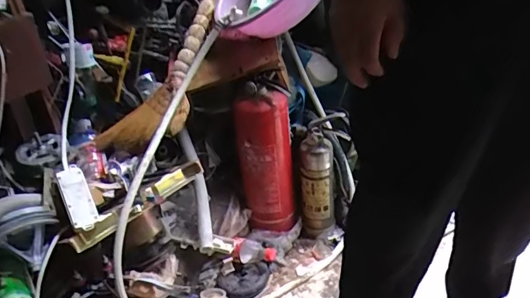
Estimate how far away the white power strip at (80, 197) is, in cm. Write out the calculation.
Opposite edges: (66, 169), (89, 230)
True size ≈ 13.6 cm
Apparent size = √((89 − 66)² + (230 − 169)²) = 65 px
Focal length ≈ 480 px
Distance from the camera = focal length × true size ÷ apparent size = 480 × 13.6 ÷ 65 = 100.4 cm
